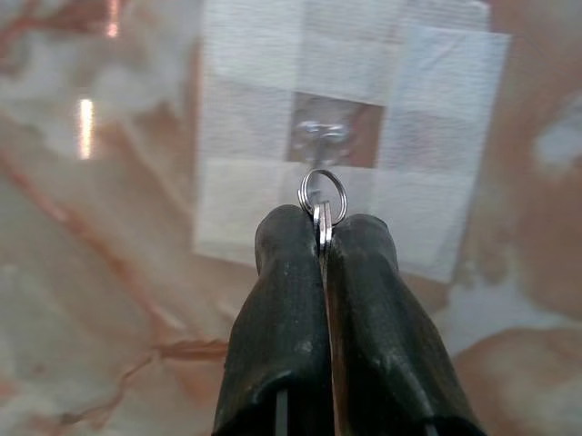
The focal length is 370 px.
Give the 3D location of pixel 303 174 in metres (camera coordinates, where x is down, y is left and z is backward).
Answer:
(-0.014, -0.003, -0.123)

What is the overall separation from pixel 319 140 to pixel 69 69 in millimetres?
91

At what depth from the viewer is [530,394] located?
0.451 ft

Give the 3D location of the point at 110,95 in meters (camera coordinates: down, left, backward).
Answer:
(-0.043, 0.064, -0.128)

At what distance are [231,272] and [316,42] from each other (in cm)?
8.6

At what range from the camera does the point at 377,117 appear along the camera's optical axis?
114mm

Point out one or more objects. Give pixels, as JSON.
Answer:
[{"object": "key ring", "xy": [324, 194]}, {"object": "small clear hook", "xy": [320, 136]}]

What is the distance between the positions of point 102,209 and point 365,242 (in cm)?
10.9

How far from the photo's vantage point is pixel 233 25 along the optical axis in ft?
0.369

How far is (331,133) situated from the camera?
118 millimetres

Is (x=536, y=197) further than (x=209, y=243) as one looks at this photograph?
No

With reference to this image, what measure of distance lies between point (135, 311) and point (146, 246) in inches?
1.27

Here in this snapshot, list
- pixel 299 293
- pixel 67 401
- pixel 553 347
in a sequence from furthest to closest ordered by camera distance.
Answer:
1. pixel 67 401
2. pixel 553 347
3. pixel 299 293

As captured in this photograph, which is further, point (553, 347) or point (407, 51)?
point (553, 347)

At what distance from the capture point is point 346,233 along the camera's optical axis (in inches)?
3.79

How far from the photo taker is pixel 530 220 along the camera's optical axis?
4.64 inches

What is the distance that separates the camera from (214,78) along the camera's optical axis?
11.9 centimetres

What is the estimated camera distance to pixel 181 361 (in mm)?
161
